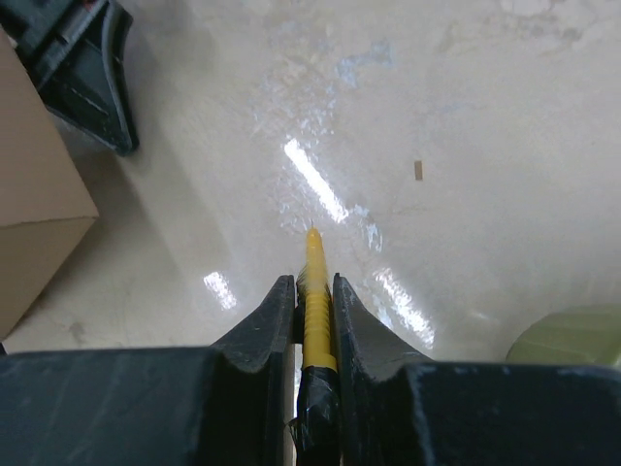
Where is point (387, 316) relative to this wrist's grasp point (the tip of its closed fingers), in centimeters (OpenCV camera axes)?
(6.0, 4.8, 17.2)

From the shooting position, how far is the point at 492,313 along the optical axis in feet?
1.024

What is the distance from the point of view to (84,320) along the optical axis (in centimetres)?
35.4

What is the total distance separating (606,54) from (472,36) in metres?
0.116

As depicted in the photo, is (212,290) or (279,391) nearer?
(279,391)

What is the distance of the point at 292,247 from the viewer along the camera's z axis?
1.118ft

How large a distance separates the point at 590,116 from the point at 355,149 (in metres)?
0.204

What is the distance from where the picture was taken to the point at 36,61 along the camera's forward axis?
0.289 m

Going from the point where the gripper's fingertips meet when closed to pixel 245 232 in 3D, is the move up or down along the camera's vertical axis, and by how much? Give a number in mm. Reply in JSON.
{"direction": "up", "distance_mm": 24}

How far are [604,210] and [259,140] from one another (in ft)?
0.999

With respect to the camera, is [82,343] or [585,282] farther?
[82,343]

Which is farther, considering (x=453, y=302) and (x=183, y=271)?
(x=183, y=271)

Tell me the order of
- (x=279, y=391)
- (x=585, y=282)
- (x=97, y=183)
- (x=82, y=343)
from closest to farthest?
(x=279, y=391) → (x=585, y=282) → (x=82, y=343) → (x=97, y=183)

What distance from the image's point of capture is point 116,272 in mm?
358

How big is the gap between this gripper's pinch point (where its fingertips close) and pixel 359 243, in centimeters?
18.9

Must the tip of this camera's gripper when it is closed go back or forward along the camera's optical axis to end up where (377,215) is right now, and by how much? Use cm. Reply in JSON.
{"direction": "forward", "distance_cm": 18.6}

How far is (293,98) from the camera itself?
362mm

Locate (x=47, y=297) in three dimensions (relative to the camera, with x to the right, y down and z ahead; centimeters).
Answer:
(-26.1, 5.6, 36.3)

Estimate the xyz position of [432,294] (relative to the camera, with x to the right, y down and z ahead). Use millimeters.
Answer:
(96, 47, 320)

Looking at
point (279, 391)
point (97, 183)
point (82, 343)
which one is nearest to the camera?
point (279, 391)

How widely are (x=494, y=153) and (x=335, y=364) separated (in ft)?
0.971

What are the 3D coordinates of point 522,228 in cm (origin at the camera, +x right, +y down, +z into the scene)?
(17.2, -0.9, 31.9)

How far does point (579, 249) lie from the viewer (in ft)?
1.021

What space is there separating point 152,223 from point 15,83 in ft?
0.479

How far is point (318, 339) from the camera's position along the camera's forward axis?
0.346 feet

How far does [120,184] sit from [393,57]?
289mm

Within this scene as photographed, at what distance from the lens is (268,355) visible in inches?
2.98
